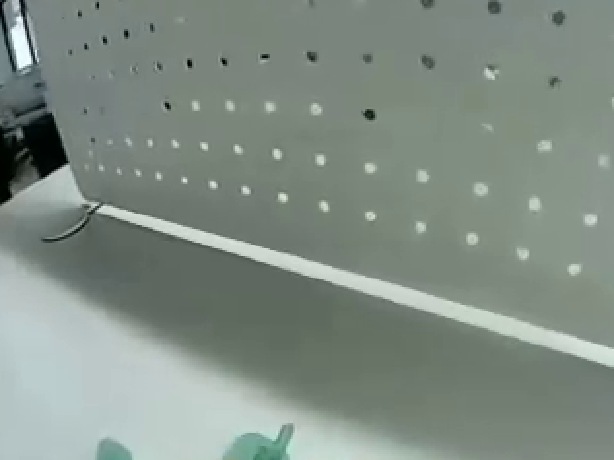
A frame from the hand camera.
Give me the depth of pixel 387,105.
6.6 in
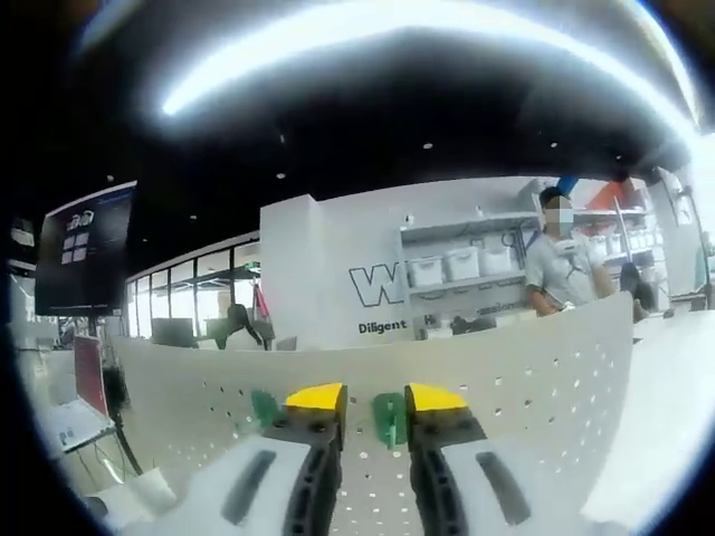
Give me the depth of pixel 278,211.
110.7 in
